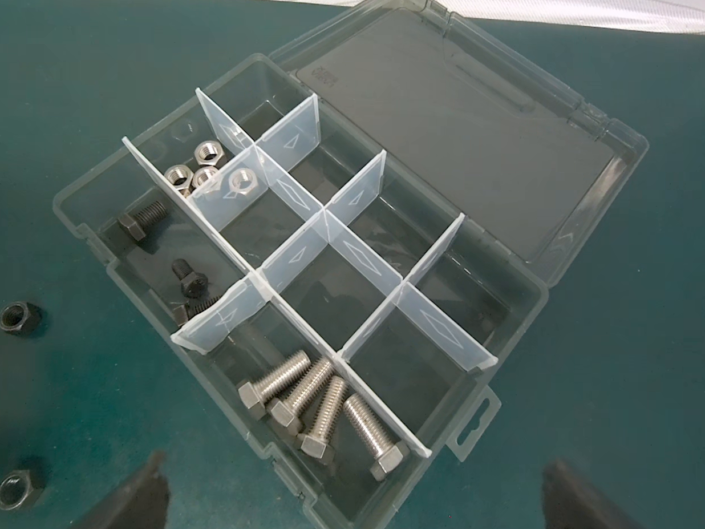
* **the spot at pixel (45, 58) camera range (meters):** 0.399
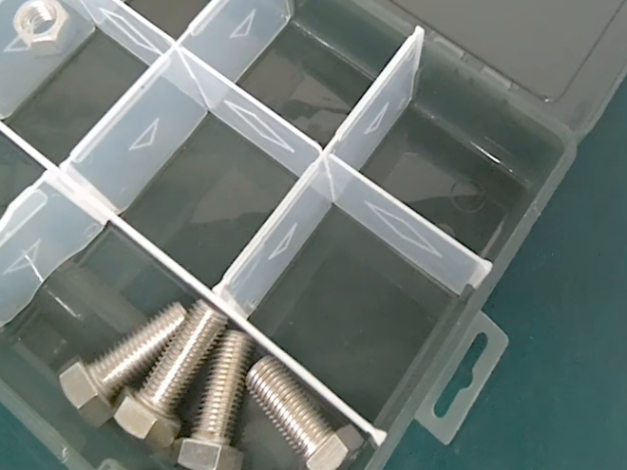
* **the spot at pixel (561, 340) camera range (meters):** 0.270
